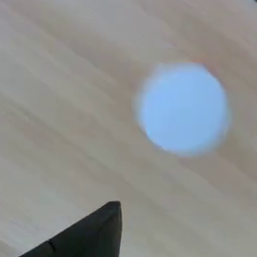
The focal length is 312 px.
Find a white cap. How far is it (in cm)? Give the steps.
Pixel: (181, 108)
Endpoints: (137, 114), (226, 104)
Size in pixels = sqrt((226 - 137)**2 + (114 - 104)**2) = 90 px
Physical size ~ 2.5 cm
Distance = focal length * physical size / size in pixels = 312 * 2.5 / 90 = 8.7 cm
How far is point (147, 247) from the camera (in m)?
0.19
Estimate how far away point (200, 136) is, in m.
0.09
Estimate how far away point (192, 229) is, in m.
0.18
